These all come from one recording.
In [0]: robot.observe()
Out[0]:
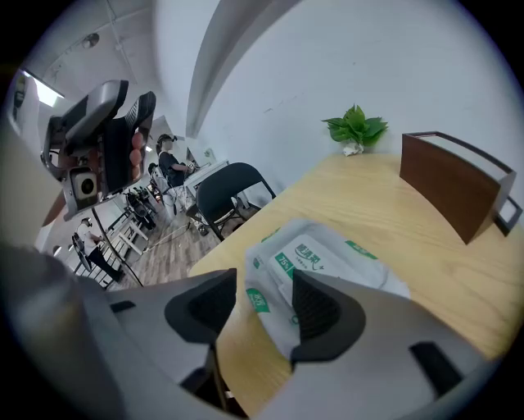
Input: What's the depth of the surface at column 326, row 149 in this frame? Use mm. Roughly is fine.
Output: About 471 millimeters.
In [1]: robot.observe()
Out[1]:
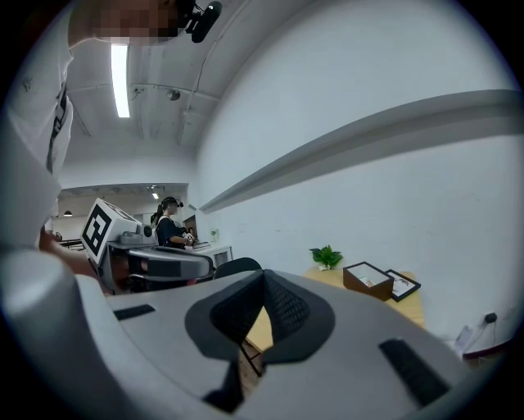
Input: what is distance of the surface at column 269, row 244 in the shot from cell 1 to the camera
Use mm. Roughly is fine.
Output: About 1162 millimeters.
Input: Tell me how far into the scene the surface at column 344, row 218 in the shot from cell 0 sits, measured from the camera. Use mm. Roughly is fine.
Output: About 189 millimeters.
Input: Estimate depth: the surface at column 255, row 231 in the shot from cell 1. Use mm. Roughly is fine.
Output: About 1324 millimeters.
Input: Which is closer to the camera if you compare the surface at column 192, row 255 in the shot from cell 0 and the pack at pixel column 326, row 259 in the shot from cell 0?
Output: The pack at pixel column 326, row 259 in the shot from cell 0.
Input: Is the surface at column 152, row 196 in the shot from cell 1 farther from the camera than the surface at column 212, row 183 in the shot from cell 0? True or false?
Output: True.
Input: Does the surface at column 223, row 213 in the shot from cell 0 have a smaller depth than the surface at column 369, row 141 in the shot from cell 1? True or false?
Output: False.
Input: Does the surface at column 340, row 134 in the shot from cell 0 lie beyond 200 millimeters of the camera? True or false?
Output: True.
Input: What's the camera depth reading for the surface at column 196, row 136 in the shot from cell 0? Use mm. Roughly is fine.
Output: About 2009 millimeters.
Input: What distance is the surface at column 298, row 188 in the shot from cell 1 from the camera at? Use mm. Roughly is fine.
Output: About 881 millimeters.
